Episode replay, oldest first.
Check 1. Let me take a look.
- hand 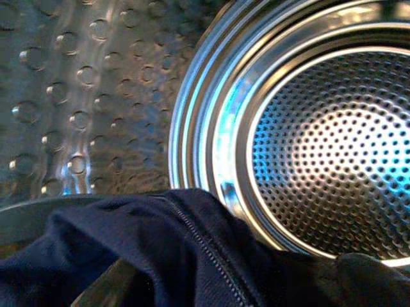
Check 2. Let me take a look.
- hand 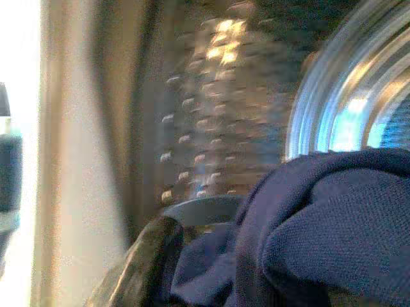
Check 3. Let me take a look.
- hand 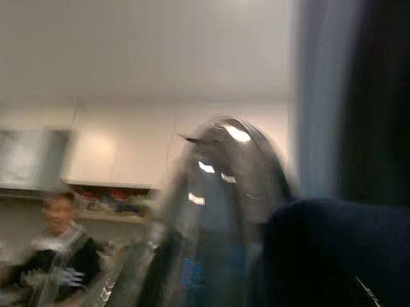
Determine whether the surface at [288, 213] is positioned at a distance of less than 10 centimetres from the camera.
Yep.

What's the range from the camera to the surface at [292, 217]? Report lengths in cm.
8.0 centimetres.

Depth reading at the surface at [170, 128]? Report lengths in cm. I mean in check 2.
40.1 centimetres.

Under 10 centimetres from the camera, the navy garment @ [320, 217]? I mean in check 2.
Yep.

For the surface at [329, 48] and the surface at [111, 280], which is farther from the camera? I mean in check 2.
The surface at [329, 48].

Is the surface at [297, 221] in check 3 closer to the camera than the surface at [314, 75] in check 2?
Yep.

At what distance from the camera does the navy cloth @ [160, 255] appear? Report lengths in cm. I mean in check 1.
7.0 centimetres.

